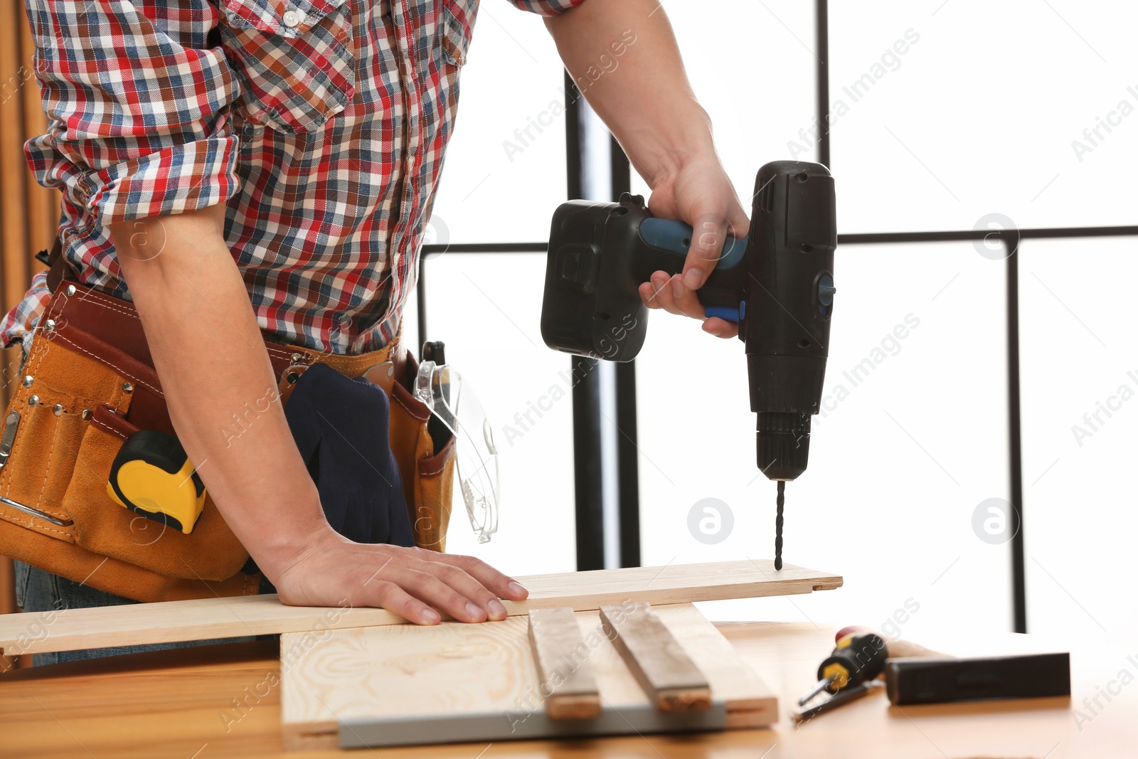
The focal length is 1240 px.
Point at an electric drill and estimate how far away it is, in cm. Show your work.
Position in the image: (733, 290)
Endpoints: (552, 235), (828, 341)
Size in pixels = √((828 − 552)² + (341 − 235)²) = 296 px
Actual size ≈ 20.4 cm
Distance = focal length × actual size ÷ size in pixels = 1240 × 20.4 ÷ 296 = 85.5 cm
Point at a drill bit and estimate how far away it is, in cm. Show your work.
Position in the image: (779, 523)
Endpoints: (777, 568), (781, 480)
Size in pixels = √((781 − 777)² + (568 − 480)²) = 88 px
Actual size ≈ 6.0 cm
Distance = focal length × actual size ÷ size in pixels = 1240 × 6.0 ÷ 88 = 84.5 cm
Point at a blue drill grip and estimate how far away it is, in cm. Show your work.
Position in the image: (720, 277)
Endpoints: (643, 221), (745, 303)
Size in pixels = √((745 − 643)² + (303 − 221)²) = 131 px
Actual size ≈ 9.7 cm
Distance = focal length × actual size ÷ size in pixels = 1240 × 9.7 ÷ 131 = 91.8 cm
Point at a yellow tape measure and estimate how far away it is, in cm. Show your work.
Position in the image: (157, 480)
Endpoints: (123, 443), (196, 523)
Size in pixels = √((196 − 123)² + (523 − 443)²) = 108 px
Actual size ≈ 7.2 cm
Distance = focal length × actual size ÷ size in pixels = 1240 × 7.2 ÷ 108 = 82.7 cm
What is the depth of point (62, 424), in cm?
85.6
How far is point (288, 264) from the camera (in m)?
0.882
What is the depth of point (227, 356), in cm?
77.7
